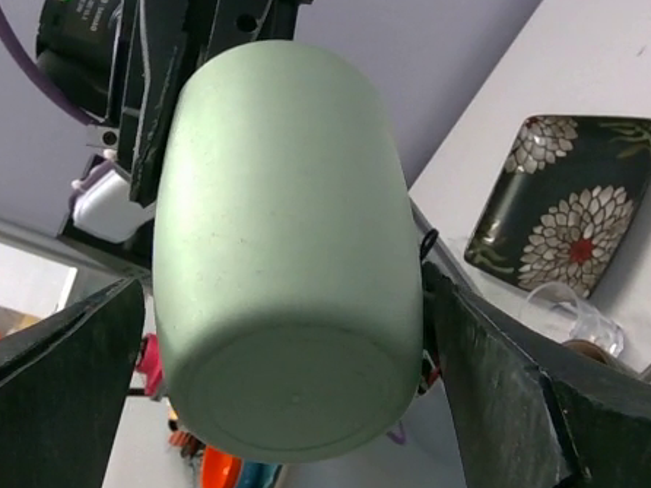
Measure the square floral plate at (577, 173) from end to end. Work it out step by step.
Real span ≈ 19.4 cm
Endpoints: (525, 289), (602, 117)
Span in the image = √((602 − 525)² + (289 − 117)²) = 188 px
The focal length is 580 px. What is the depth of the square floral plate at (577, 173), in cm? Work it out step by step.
Depth = focal length × real span ÷ span in the image = 580 × 19.4 ÷ 188 = 59.9 cm
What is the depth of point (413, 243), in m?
0.135
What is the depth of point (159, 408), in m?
3.037
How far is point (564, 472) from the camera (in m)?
0.072
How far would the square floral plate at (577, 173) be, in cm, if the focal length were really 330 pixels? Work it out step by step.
Depth = focal length × real span ÷ span in the image = 330 × 19.4 ÷ 188 = 34.1 cm
